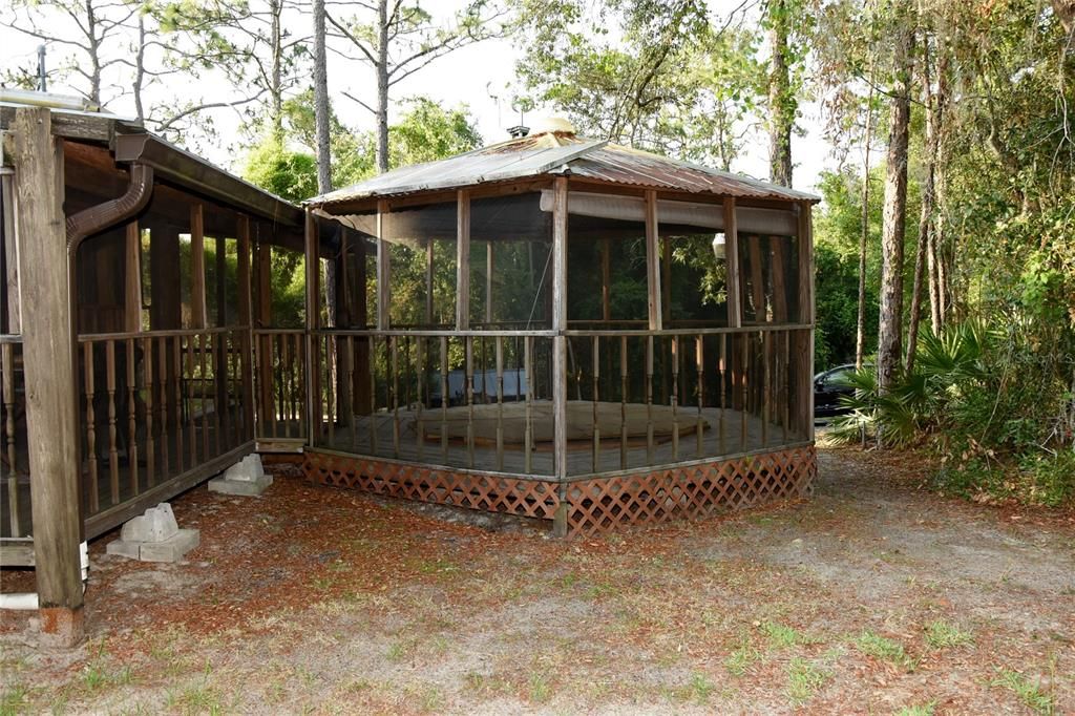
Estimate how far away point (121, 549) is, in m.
5.367
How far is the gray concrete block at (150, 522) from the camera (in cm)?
541.4
